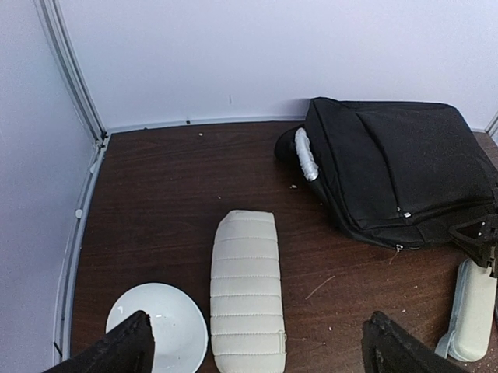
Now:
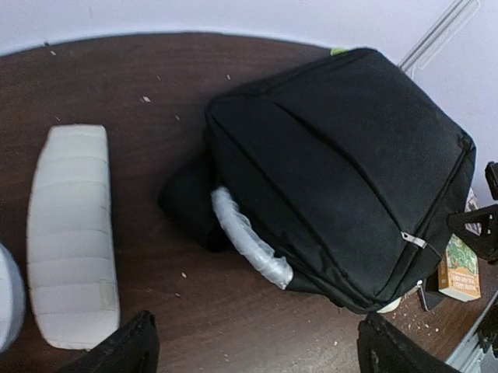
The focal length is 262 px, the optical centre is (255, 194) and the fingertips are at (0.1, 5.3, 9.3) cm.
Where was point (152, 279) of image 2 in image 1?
[306, 331]
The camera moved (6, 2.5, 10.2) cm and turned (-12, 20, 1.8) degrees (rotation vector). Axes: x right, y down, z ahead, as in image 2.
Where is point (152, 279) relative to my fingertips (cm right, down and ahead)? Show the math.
In image 1: (306, 331)
Lens distortion: too large to triangulate
Depth ≈ 23.9 cm
Right of the camera ≈ -10.3 cm
Down from the camera ≈ 8.5 cm
From the fingertips = (right, down, depth) - fingertips = (-10.3, 8.5, 23.9) - (0.1, 5.3, 9.3) = (-10.4, 3.2, 14.6) cm
Between the fingers? no
